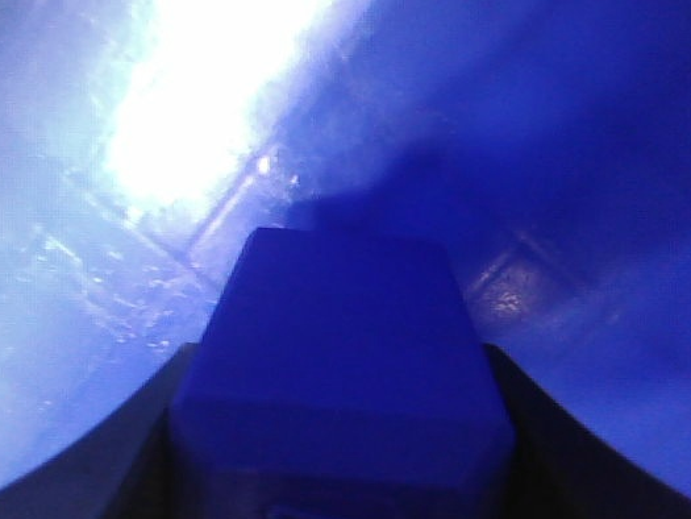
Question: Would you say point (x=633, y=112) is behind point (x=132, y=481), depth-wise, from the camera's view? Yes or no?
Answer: Yes

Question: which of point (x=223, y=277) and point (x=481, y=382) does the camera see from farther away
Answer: Point (x=223, y=277)

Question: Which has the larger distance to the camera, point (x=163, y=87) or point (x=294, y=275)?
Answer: Point (x=163, y=87)

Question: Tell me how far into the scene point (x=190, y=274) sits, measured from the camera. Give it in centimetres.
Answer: 15.9 cm

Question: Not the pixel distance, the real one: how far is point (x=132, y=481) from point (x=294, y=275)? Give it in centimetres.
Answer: 5.2 cm

